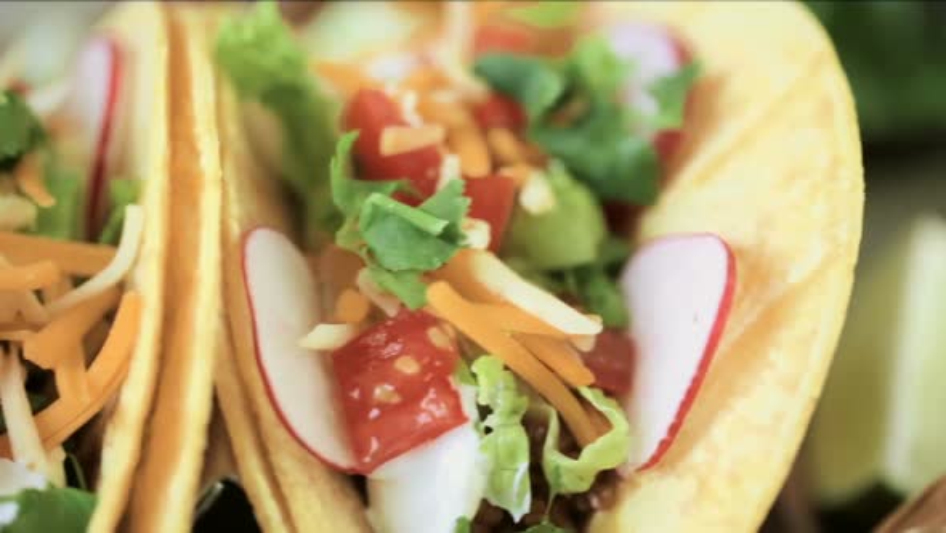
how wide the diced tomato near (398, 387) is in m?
0.016
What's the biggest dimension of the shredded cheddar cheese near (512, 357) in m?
0.026
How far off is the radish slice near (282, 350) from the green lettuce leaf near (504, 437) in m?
0.028
